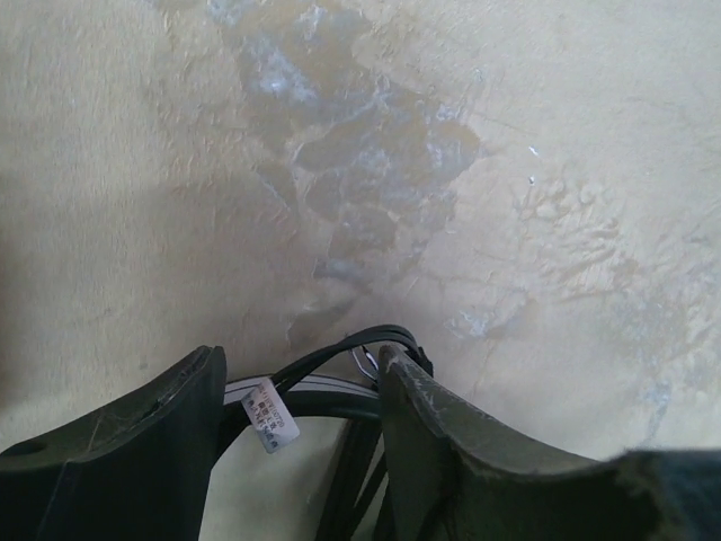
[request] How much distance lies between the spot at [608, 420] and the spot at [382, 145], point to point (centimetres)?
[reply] 21.4
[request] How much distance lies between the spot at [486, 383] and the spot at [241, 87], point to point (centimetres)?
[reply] 17.0
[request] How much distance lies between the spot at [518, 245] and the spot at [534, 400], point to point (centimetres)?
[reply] 8.3
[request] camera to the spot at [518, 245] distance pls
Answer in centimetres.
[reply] 22.9
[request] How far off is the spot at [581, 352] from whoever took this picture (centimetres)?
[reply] 26.4
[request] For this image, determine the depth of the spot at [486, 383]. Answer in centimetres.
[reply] 23.5
